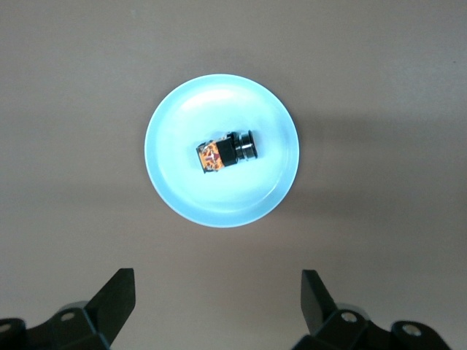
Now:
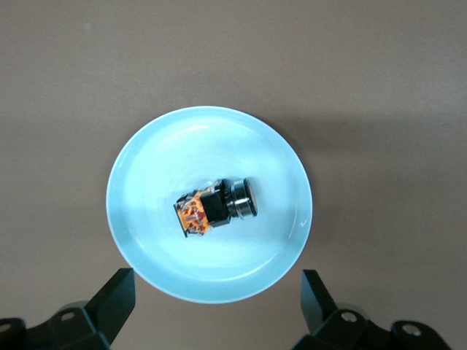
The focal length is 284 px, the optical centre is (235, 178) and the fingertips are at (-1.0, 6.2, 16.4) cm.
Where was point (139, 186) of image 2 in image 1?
[168, 136]
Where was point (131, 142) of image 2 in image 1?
[165, 101]
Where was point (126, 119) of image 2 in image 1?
[160, 84]
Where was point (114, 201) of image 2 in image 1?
[150, 147]
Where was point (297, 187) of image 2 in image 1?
[288, 138]
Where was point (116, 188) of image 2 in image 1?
[152, 137]
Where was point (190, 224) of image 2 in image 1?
[207, 163]
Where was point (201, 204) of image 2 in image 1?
[216, 147]
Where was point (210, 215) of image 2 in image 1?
[223, 156]
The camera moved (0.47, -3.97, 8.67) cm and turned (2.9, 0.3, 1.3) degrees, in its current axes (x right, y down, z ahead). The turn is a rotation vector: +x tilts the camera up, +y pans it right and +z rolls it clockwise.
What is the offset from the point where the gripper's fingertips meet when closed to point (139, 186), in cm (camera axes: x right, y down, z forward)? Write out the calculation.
Same point in image 1: (168, 136)
Lens distortion: small
Without the rotation = (168, 136) rotated by (-2.9, -0.3, -1.3) degrees = (166, 152)
Disparity in y = 152 - 186 = -34 px
Pixels from centre = 152 - 178 = -26 px
Depth = (focal length * move down - pixels from centre * move ahead) / disparity = (284 * (-3.97) - (-26) * 8.67) / (-34) = (-1127.48 - (-225.42)) / (-34) = -902.06 / (-34) = 26.5 cm
Right of the camera = (x - centre x) * depth / focal length = (139 - 235) * 26.5 / 284 = -9.0 cm
Down from the camera = (y - centre y) * depth / focal length = (186 - 178) * 26.5 / 284 = 0.7 cm
From the fingertips = (right, down, depth) - fingertips = (-9.0, 0.7, 26.5) - (-1.0, 6.2, 16.4) = (-8.0, -5.5, 10.1) cm
Between the fingers? no
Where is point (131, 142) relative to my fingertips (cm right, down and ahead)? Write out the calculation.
Same point in image 1: (165, 101)
Lens distortion: small
Without the rotation = (165, 101) rotated by (-2.9, -0.3, -1.3) degrees = (163, 118)
Disparity in x = 163 - 131 = 32 px
Pixels from centre = 163 - 235 = -72 px
Depth = (focal length * move right - pixels from centre * move ahead) / disparity = (284 * 0.47 - (-72) * 8.67) / 32 = (133.48 - (-624.24)) / 32 = 757.72 / 32 = 23.7 cm
Right of the camera = (x - centre x) * depth / focal length = (131 - 235) * 23.7 / 284 = -8.7 cm
Down from the camera = (y - centre y) * depth / focal length = (142 - 178) * 23.7 / 284 = -3.0 cm
From the fingertips = (right, down, depth) - fingertips = (-8.7, -3.0, 23.7) - (-1.0, 6.2, 16.4) = (-7.7, -9.2, 7.3) cm
Between the fingers? no
